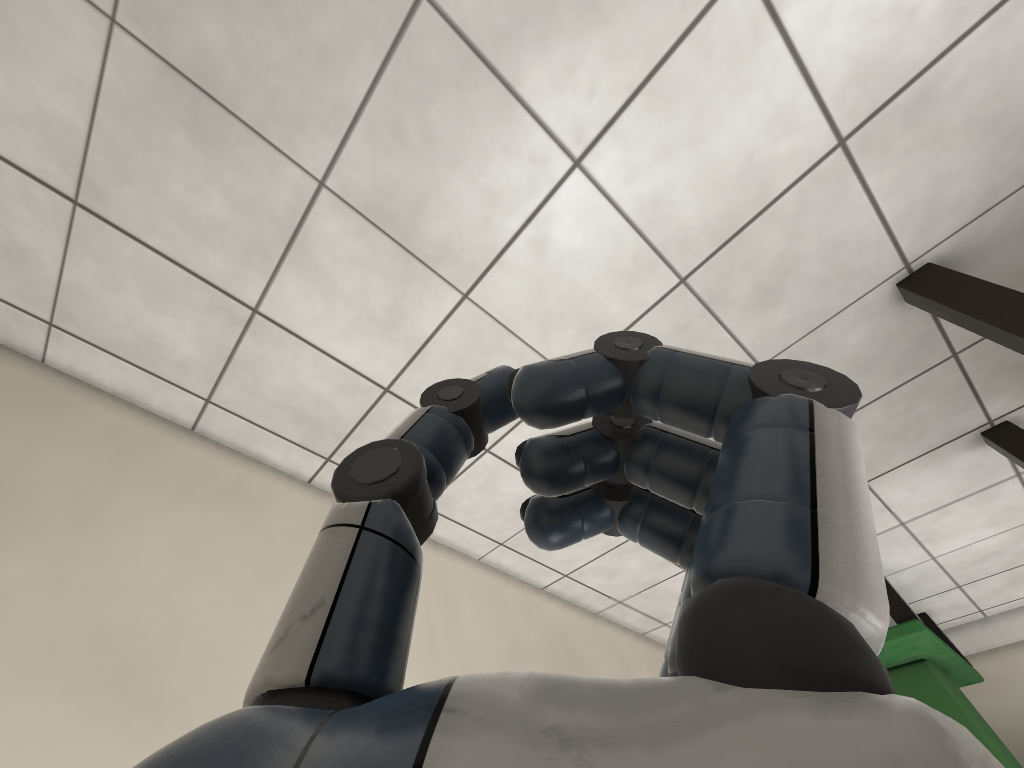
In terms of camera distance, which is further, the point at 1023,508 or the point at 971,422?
the point at 1023,508

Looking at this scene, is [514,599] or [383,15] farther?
[514,599]

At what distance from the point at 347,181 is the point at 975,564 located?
226.0 centimetres

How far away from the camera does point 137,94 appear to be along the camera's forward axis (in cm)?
55.7

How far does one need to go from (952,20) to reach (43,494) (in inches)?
64.67

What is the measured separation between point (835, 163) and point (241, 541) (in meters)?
1.373

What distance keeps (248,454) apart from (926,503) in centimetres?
194.7

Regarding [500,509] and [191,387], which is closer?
[191,387]

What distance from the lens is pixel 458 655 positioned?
1.019m

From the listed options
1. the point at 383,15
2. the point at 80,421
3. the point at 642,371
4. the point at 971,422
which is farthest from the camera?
the point at 971,422

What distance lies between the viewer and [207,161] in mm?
606

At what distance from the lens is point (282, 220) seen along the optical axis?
25.89 inches

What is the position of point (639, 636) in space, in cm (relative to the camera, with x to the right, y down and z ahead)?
(54.2, 107.3, 159.6)

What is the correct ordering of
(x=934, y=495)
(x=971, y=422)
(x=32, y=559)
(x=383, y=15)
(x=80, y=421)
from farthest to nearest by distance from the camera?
(x=934, y=495)
(x=971, y=422)
(x=80, y=421)
(x=32, y=559)
(x=383, y=15)

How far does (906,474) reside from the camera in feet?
3.460

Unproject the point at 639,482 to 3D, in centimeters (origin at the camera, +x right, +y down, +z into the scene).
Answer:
(3.3, 2.5, 9.7)

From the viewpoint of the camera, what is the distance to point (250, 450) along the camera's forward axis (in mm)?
971

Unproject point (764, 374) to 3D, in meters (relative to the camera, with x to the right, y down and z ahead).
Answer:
(0.049, -0.002, 0.073)

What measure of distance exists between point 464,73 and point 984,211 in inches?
36.35

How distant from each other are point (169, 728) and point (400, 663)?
935 mm

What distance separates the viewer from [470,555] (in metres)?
1.257

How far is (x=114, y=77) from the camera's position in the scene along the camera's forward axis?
54.5cm

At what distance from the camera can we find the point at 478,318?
2.520 feet
